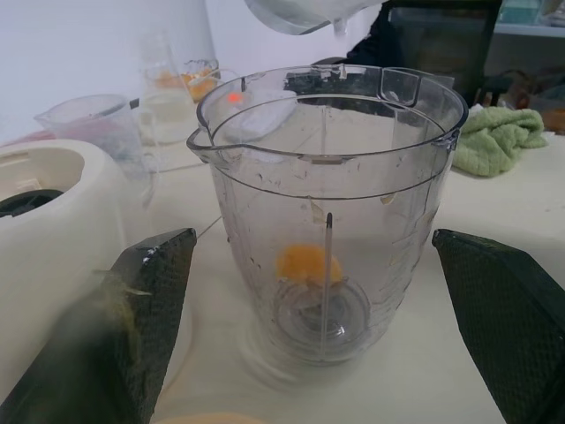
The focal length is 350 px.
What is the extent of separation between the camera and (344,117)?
22.2 centimetres

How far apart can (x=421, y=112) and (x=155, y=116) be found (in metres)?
0.449

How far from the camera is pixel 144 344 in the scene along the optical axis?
64mm

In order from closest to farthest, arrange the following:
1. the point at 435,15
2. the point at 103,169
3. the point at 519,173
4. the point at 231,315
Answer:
the point at 103,169 < the point at 231,315 < the point at 519,173 < the point at 435,15

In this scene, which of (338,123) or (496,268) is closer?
(496,268)

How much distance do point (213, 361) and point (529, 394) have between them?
0.741 feet

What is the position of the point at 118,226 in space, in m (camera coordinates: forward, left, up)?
(0.183, 0.085, -0.007)

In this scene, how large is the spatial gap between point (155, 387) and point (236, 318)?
8.57 inches

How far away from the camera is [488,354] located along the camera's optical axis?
0.245ft

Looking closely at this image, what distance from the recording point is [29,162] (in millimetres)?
210

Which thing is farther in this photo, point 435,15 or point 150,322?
point 435,15

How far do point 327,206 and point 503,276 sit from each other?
7.2 cm

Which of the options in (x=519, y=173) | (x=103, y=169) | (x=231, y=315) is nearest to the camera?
(x=103, y=169)

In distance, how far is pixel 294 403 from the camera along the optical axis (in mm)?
227

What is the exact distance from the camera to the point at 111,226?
178 millimetres

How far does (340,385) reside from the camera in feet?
0.771

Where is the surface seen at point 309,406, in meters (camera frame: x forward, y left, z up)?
(0.225, -0.019, -0.127)

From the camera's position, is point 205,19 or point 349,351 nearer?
point 349,351

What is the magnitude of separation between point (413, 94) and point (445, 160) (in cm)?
7.3

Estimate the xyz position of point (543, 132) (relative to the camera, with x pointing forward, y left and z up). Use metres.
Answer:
(0.519, -0.401, 0.122)

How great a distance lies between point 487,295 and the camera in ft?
0.248

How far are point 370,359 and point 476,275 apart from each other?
190mm

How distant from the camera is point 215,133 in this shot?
0.175 meters
